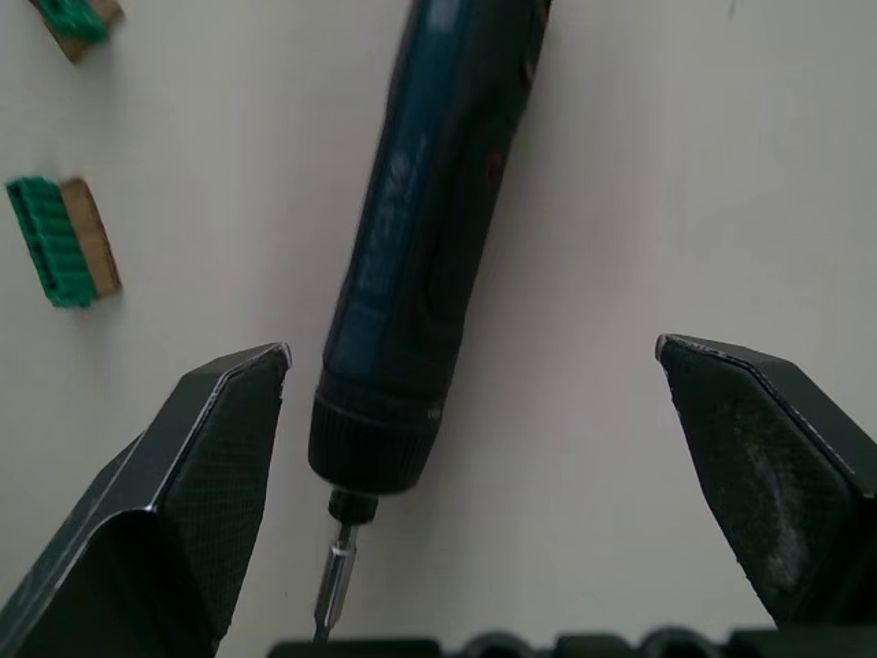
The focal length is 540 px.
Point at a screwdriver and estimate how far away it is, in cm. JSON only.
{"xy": [418, 261], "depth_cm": 13.2}
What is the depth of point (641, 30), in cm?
14.5
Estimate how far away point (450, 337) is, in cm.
14.3
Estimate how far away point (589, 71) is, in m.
0.15
